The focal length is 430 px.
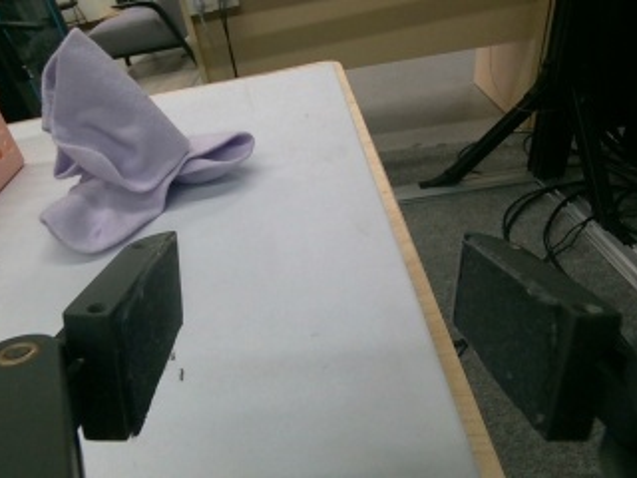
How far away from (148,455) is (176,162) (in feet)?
0.535

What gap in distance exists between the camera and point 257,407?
14.3 centimetres

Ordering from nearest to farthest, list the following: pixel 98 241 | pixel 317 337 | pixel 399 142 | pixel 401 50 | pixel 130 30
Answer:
pixel 317 337, pixel 98 241, pixel 401 50, pixel 399 142, pixel 130 30

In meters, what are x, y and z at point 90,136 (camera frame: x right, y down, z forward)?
(-0.133, -0.060, 0.242)

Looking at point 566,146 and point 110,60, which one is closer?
point 110,60

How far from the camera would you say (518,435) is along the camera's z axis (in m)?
0.780

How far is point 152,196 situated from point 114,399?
20.1 centimetres

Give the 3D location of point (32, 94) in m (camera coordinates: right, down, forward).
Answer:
(-1.003, -0.507, 1.431)

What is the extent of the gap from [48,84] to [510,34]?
1664mm

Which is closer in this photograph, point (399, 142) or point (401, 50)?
point (401, 50)

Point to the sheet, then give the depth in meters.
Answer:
(281,289), 0.186 meters

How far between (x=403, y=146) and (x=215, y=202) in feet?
5.185

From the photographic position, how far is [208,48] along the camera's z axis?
4.807ft

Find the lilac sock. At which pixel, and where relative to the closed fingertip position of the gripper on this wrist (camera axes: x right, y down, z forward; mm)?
(122, 162), offset (-115, -52, 133)

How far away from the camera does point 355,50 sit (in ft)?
5.022

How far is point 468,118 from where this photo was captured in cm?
183.2

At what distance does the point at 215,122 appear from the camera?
0.357m

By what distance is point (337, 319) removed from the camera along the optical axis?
168 mm

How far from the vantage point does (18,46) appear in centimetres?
138.6
